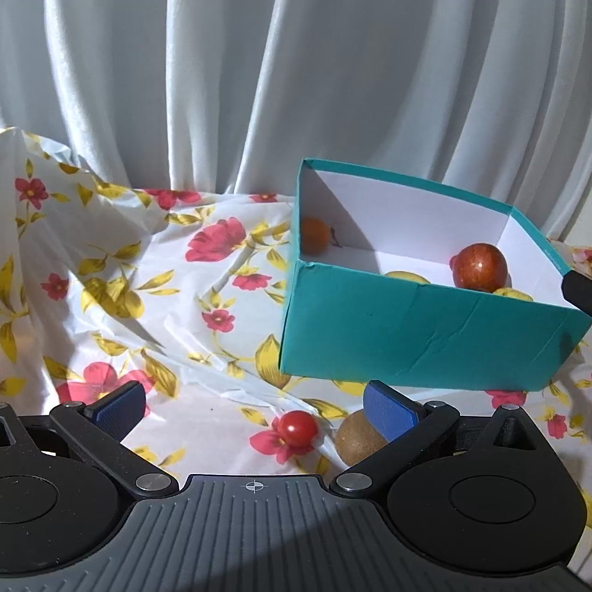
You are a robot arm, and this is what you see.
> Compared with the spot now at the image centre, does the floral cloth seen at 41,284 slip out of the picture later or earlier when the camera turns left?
Later
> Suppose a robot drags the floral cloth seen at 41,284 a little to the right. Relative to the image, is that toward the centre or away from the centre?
Toward the centre
